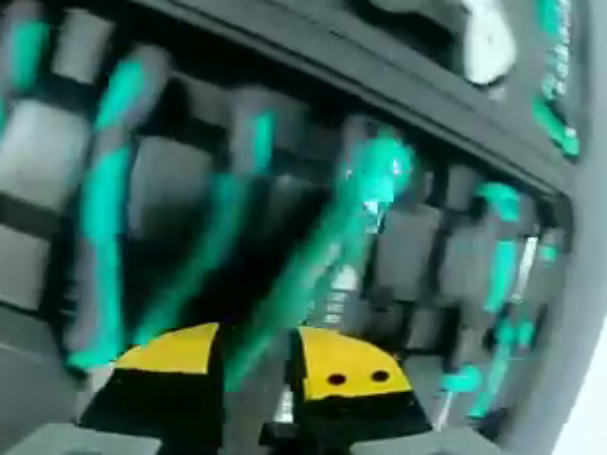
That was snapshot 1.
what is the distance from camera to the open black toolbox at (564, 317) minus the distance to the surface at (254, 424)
Subtracting the depth of the surface at (254, 424) from that of the open black toolbox at (564, 317) gives 4.7 in.
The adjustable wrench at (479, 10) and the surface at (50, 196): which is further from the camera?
Of the adjustable wrench at (479, 10) and the surface at (50, 196), the one farther from the camera is the adjustable wrench at (479, 10).
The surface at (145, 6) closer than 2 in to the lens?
No
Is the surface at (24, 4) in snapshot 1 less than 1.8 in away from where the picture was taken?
No
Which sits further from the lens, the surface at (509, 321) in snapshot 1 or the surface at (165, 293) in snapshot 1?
When the surface at (165, 293) in snapshot 1 and the surface at (509, 321) in snapshot 1 are compared by camera distance, the farther is the surface at (509, 321) in snapshot 1.
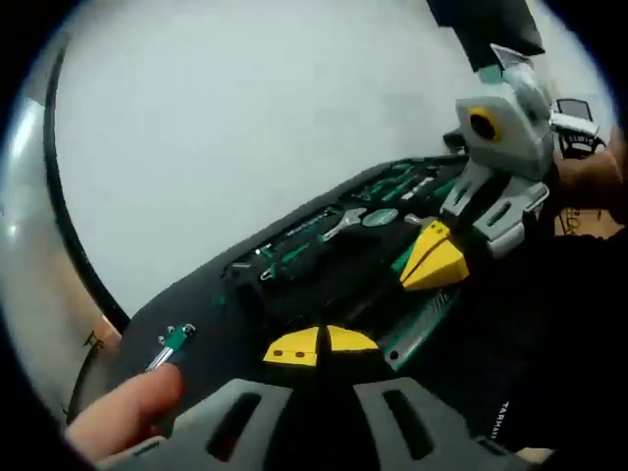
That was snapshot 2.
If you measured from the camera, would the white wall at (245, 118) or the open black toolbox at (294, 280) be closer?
The white wall at (245, 118) and the open black toolbox at (294, 280) differ in depth, and the closer of them is the open black toolbox.
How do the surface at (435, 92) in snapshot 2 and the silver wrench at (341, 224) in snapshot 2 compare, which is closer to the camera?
Comparing the surface at (435, 92) in snapshot 2 and the silver wrench at (341, 224) in snapshot 2, the smaller distance from the camera belongs to the silver wrench at (341, 224) in snapshot 2.
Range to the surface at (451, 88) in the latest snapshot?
Along the camera's viewing axis, the surface at (451, 88) in the latest snapshot is 44.5 in out.
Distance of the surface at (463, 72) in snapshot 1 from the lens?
The range from the camera to the surface at (463, 72) in snapshot 1 is 6.5 in.
